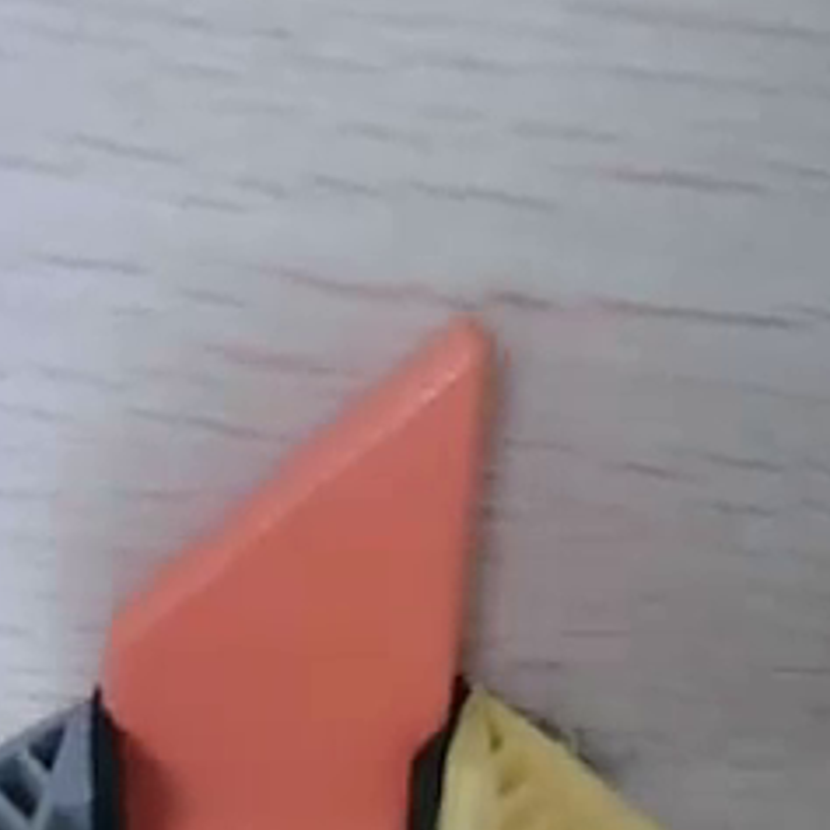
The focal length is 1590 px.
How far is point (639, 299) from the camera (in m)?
0.10
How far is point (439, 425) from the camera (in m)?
0.11
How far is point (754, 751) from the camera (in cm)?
11.5
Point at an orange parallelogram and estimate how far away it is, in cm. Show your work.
Pixel: (274, 677)
Edge pixels: (120, 733), (409, 765)
Size in the image = √((409 - 120)² + (765 - 733)²) = 291 px
Real size ≈ 2.1 cm
Depth = focal length · real size / size in the image = 1590 · 2.1 / 291 = 11.5 cm
